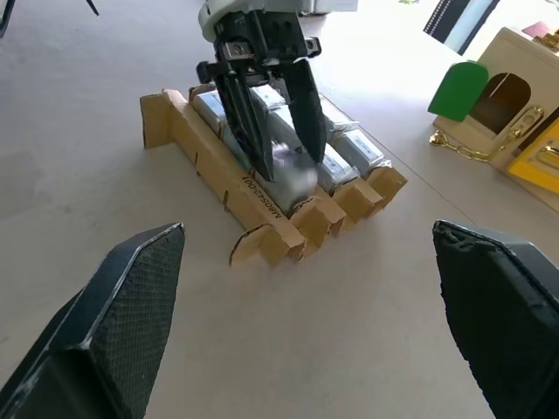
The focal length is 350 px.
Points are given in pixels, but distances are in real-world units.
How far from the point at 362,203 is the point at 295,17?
15.0 cm

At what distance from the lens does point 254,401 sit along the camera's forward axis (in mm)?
204

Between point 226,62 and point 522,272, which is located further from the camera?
point 226,62

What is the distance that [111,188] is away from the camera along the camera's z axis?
281mm

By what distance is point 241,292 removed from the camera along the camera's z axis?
0.815ft

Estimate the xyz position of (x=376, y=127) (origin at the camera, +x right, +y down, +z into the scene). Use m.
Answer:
(0.126, -0.099, 0.431)

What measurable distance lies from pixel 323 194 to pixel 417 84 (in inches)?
14.30

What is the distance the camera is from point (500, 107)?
40.4cm

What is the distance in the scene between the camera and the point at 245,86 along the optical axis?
22.5 centimetres

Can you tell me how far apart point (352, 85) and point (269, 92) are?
0.218 meters

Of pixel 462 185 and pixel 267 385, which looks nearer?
pixel 267 385

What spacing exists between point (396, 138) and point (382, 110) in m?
0.055

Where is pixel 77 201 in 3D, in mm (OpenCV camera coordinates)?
(-153, -4, 266)

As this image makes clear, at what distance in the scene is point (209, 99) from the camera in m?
0.284

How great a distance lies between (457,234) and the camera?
8.4cm

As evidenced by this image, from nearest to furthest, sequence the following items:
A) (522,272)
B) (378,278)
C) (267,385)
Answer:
(522,272) → (267,385) → (378,278)

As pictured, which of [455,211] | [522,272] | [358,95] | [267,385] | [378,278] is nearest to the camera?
[522,272]

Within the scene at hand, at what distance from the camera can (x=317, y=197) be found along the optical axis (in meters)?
0.261

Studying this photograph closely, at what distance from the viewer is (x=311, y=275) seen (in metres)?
0.271

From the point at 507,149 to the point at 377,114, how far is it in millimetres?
160

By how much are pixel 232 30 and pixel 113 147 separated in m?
0.159

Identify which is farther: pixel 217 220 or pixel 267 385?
pixel 217 220

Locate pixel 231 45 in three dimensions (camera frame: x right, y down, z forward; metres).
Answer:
(-0.028, -0.102, 0.220)
